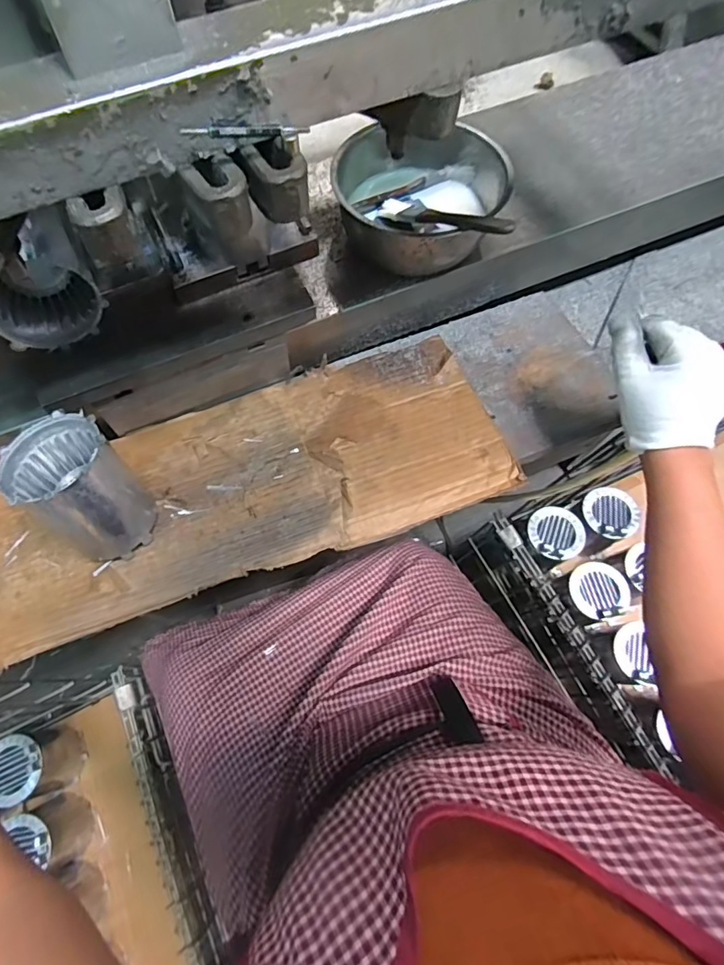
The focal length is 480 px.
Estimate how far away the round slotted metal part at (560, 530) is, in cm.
78.4
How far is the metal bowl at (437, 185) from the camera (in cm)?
55.1
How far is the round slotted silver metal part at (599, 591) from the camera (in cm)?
72.8
